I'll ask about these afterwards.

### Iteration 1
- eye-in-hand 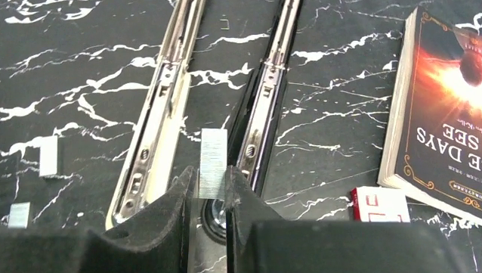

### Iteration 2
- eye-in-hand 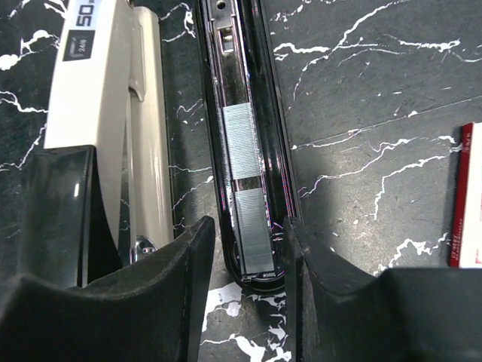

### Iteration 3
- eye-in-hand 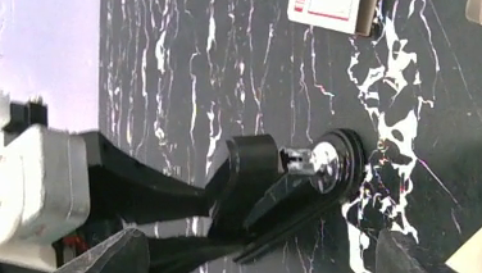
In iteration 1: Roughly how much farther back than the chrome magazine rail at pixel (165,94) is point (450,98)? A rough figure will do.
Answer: around 5cm
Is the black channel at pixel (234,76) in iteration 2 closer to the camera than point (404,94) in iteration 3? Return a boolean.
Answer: true
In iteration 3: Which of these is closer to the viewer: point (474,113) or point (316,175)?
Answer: point (474,113)
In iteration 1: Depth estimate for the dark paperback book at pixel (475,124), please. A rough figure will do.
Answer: around 30cm
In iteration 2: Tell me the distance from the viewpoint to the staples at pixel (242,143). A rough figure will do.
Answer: around 14cm
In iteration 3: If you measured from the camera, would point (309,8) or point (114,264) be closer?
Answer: point (114,264)
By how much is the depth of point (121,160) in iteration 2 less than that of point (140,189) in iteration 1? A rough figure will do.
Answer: 8cm
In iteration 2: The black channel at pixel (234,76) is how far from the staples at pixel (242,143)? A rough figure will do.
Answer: around 3cm
